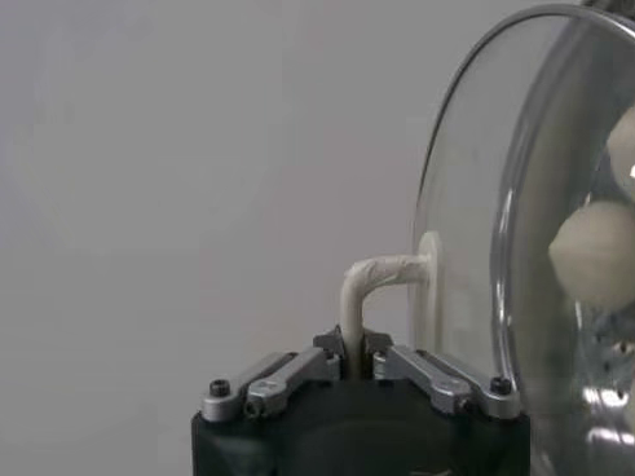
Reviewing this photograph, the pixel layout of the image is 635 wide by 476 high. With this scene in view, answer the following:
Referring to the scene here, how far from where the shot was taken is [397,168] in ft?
1.702

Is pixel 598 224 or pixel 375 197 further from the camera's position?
pixel 375 197

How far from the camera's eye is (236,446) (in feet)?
0.456

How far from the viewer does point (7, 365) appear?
515 mm

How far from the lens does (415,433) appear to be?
13.9 cm

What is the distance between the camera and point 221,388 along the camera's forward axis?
15.7 cm

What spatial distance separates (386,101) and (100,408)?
0.512 meters

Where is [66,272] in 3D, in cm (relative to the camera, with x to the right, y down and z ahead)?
(-30.1, 4.1, 51.3)

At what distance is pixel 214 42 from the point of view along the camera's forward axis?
508 mm

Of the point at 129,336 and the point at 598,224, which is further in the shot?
the point at 129,336

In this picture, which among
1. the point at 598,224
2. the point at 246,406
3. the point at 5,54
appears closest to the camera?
the point at 246,406

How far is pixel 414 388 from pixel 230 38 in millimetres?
474

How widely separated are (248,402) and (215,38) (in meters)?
0.472

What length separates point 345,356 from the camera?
0.209 metres

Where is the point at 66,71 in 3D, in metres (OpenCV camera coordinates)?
(-0.293, -0.194, 0.499)

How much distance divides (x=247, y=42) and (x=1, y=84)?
0.291m

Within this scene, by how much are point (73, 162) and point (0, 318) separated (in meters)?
0.208

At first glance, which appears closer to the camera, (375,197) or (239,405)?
(239,405)

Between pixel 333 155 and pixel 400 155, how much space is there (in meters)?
0.082

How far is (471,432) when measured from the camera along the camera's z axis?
0.461 feet

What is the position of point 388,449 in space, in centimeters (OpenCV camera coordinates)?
(2.2, 6.6, 13.3)

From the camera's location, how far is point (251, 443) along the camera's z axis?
0.456ft

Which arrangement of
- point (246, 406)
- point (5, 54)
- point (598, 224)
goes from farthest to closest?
point (5, 54), point (598, 224), point (246, 406)
